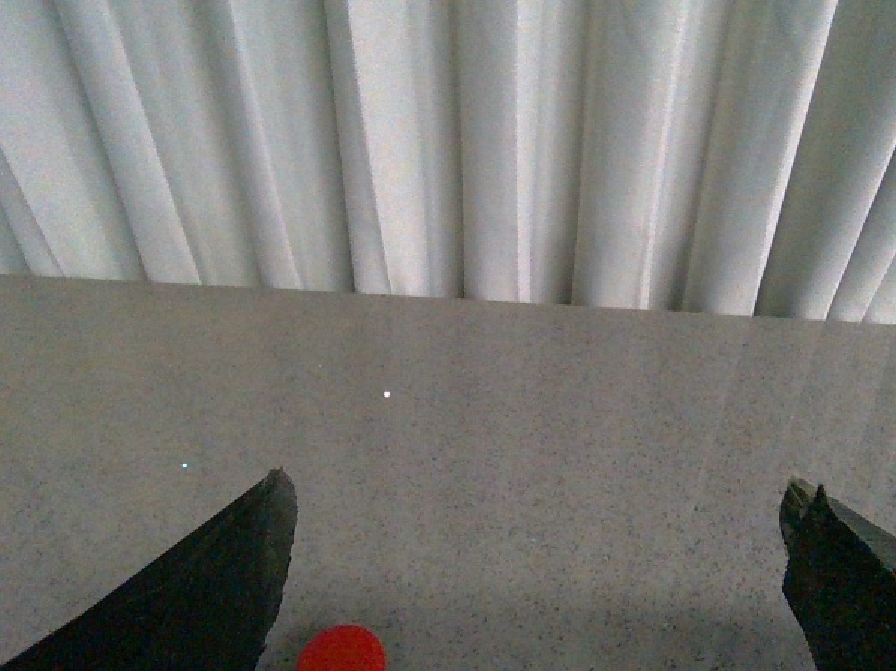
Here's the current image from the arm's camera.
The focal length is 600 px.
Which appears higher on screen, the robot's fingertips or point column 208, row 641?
the robot's fingertips

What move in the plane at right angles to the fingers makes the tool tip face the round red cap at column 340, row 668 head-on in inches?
left 2.6 in, down 6.5 in

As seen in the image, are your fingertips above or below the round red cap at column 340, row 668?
above

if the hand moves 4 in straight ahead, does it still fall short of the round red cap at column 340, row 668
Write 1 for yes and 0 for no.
0

